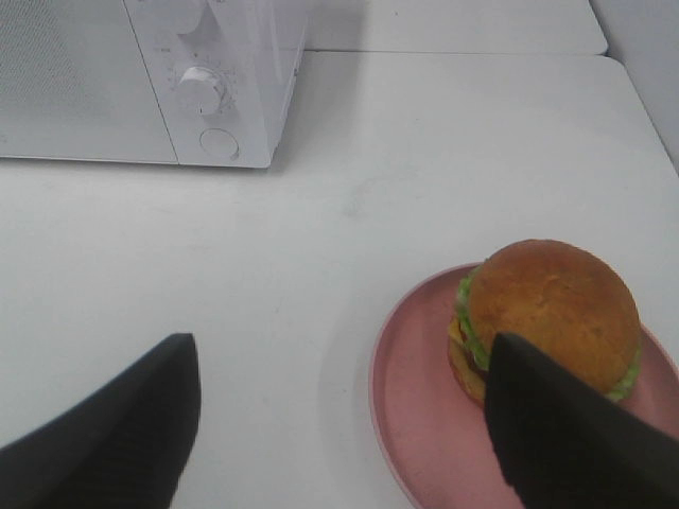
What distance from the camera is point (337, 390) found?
38.2cm

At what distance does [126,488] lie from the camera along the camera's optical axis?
8.6 cm

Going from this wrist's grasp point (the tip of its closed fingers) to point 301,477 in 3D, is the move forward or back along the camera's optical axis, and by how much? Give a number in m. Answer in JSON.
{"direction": "forward", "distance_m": 0.224}

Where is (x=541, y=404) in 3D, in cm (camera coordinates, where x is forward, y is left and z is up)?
(9.5, -3.6, -3.0)

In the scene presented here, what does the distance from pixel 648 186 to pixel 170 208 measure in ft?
1.514

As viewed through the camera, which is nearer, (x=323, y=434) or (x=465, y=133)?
(x=323, y=434)

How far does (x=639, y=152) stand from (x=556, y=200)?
0.124 meters

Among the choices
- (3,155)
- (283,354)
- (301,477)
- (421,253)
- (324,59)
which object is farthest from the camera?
(324,59)

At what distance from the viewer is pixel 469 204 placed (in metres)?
0.505

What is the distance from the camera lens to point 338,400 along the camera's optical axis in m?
0.378

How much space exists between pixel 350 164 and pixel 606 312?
305 mm

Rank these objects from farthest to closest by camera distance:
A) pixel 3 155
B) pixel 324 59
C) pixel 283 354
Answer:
pixel 324 59 > pixel 3 155 > pixel 283 354

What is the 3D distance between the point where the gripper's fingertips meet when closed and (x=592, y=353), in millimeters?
224

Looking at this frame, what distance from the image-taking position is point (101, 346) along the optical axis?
0.414 metres

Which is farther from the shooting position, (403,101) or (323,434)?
(403,101)

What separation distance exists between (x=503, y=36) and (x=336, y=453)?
0.583 metres

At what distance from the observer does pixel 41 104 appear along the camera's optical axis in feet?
1.597

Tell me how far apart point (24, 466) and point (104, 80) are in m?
0.456

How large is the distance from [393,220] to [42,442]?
431 mm

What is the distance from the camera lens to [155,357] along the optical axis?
0.332ft

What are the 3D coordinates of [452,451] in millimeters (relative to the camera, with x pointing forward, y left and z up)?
(348, -74, -142)

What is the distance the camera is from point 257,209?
0.508 meters

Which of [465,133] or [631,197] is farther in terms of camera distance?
[465,133]

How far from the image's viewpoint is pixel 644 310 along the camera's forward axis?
0.422 m

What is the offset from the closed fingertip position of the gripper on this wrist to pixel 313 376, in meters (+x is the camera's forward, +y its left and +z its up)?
(0.270, 0.019, -0.074)

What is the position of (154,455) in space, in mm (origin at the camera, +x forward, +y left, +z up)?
(98, 34, -40)

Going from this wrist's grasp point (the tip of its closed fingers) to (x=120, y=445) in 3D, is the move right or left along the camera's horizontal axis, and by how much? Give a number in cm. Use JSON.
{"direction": "left", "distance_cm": 3.4}
